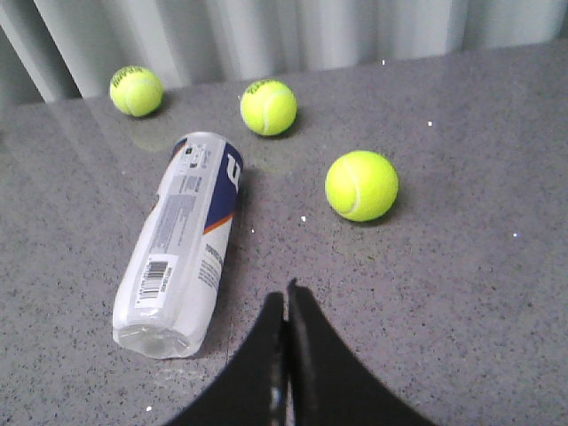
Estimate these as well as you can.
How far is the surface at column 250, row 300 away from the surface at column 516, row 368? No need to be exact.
203 millimetres

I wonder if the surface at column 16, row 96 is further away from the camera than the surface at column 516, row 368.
yes

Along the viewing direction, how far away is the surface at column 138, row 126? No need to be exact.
601 millimetres

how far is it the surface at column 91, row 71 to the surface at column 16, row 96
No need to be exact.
150 millimetres

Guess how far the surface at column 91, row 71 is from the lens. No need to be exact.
657 millimetres

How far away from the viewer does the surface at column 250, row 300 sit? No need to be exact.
370 millimetres

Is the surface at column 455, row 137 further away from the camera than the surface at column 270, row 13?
no

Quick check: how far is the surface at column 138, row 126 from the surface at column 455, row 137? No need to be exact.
409 millimetres

